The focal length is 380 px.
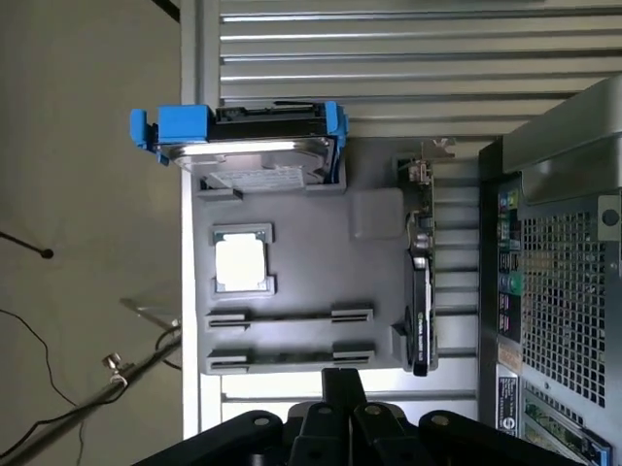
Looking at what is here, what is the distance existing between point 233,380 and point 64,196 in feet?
3.826

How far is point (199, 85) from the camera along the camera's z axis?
0.369 m

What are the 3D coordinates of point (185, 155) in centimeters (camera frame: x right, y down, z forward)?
(-7.0, -4.6, 21.3)

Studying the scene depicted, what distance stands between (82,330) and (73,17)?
102.7cm

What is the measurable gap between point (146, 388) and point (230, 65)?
1.161 m

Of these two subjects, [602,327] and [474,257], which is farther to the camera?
[474,257]

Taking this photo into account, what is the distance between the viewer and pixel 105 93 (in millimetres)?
1237

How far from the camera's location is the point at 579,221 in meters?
0.231

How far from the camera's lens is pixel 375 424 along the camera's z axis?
9.9cm

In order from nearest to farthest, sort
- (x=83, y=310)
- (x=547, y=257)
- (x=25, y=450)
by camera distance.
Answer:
(x=547, y=257) → (x=25, y=450) → (x=83, y=310)

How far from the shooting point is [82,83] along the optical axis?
1.241 meters

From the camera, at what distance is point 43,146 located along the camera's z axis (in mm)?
1239

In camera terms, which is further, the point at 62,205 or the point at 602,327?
the point at 62,205

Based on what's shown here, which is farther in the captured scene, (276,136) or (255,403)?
(255,403)

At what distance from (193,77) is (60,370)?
4.065 feet

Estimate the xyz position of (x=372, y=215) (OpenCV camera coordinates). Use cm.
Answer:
(3.5, -1.3, 21.4)

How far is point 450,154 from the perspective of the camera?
0.730 feet

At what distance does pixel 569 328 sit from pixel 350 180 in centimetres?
20.3

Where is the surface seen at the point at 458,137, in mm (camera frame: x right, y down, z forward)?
(139, -94, 359)

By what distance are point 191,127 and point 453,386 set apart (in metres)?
0.315

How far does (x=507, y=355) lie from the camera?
0.318 metres

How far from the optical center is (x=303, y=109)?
205mm

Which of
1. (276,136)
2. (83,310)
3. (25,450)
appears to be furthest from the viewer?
(83,310)
